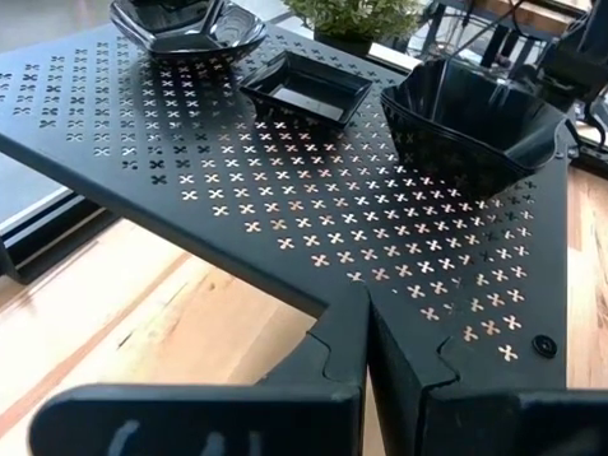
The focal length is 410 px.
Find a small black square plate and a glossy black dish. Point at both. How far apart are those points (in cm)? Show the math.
Small black square plate: pixel (298, 87), depth: about 25.1 cm
Glossy black dish: pixel (446, 134), depth: about 19.2 cm
Gap in the image plane: about 8.5 cm
Depth gap = 25.1 - 19.2 = 5.9 cm
Distance = sqrt(gap in the image plane^2 + depth gap^2) = sqrt(8.5^2 + 5.9^2) = 10.3 cm
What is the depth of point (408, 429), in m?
0.069
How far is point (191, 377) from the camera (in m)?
0.270
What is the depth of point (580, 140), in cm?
60.3
